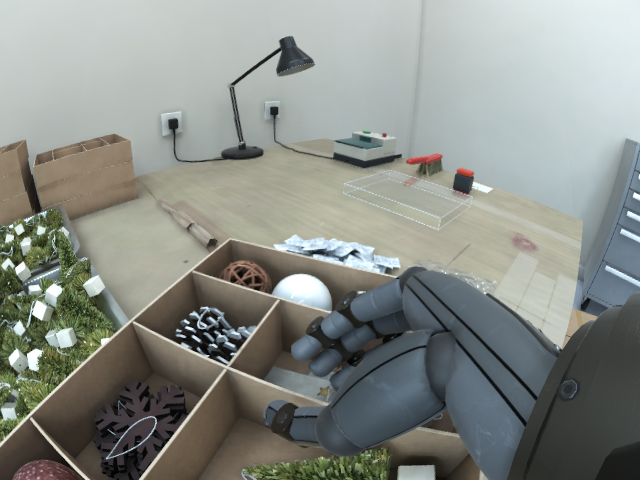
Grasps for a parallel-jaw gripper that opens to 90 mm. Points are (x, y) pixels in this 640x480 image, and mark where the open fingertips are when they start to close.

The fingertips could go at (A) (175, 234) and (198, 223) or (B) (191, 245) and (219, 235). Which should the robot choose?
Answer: B

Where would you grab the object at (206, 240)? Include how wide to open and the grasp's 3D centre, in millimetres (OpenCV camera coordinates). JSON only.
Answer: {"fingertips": [[187, 241], [212, 230]], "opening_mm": 64, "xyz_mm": [-241, -8, 620]}

